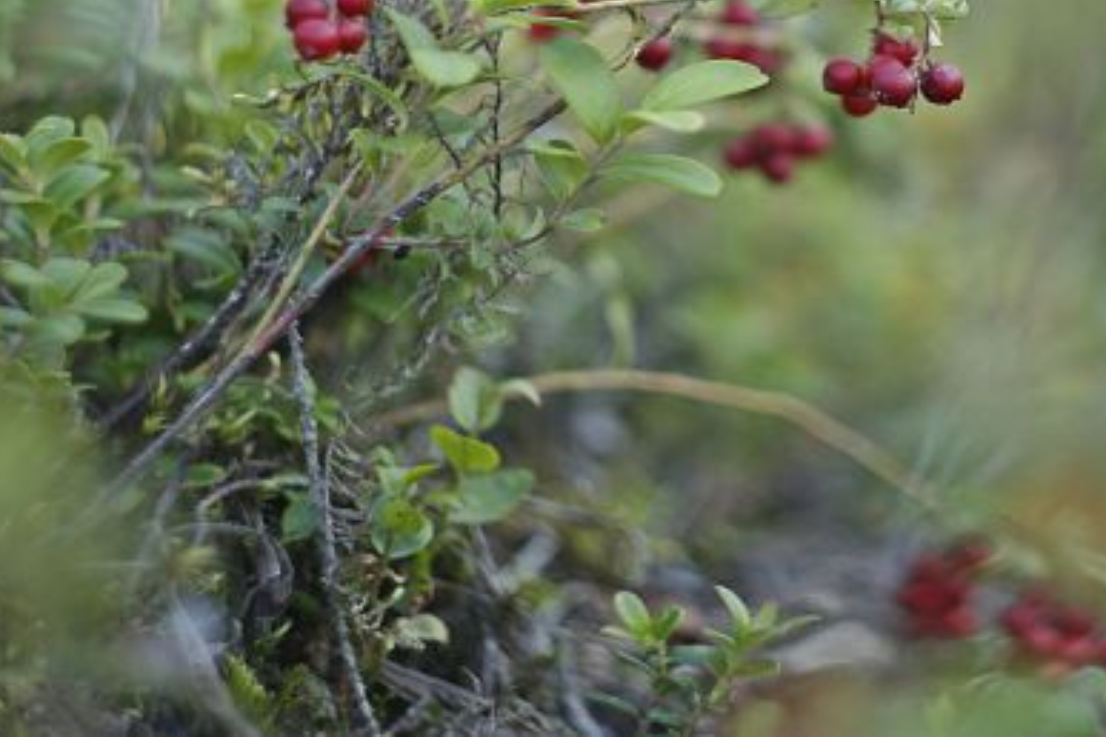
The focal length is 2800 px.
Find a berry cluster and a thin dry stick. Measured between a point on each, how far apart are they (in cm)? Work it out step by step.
Berry cluster: pixel (1018, 621), depth ≈ 49.8 cm
Thin dry stick: pixel (721, 398), depth ≈ 50.9 cm
Offset across the image ≈ 6.6 cm
Depth offset = 50.9 − 49.8 = 1.1 cm
Straight-line distance = √(offset across the image² + depth offset²) = √(6.6² + 1.1²) = 6.7 cm
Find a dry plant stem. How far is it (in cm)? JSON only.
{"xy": [398, 221], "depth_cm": 42.4}
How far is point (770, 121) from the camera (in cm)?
52.9
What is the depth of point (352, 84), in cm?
43.1
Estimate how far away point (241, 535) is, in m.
0.438
